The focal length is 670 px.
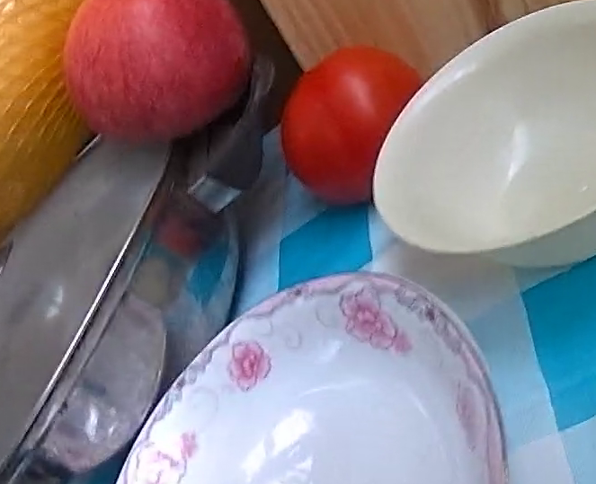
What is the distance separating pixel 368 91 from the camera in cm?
27.3

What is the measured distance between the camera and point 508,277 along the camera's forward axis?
22.0cm

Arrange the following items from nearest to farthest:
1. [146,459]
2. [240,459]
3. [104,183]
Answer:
[240,459] → [146,459] → [104,183]

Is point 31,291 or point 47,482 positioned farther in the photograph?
point 31,291

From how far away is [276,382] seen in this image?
239mm

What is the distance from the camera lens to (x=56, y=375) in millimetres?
237

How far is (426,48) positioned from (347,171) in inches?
2.95

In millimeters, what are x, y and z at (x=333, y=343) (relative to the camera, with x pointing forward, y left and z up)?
(223, -12, -34)

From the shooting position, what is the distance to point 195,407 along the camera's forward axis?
25.3 cm

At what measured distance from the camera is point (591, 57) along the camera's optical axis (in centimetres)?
21.8

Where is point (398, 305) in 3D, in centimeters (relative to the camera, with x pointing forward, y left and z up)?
(20.5, -3.1, -2.0)

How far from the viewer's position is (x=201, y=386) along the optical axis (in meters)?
0.26

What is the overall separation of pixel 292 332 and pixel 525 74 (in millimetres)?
128

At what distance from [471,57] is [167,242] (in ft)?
0.46

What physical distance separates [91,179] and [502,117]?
19.2 centimetres

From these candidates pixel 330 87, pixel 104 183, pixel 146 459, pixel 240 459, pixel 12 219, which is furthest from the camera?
pixel 12 219

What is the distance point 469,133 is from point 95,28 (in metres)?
0.16

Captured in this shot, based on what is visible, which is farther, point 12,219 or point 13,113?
point 12,219

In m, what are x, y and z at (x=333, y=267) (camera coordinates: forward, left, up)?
(0.300, -0.016, -0.011)

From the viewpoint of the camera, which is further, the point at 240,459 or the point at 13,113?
the point at 13,113

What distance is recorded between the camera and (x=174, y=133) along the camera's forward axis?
0.930 ft

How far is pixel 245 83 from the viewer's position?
293 millimetres

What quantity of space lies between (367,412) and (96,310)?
4.43 inches
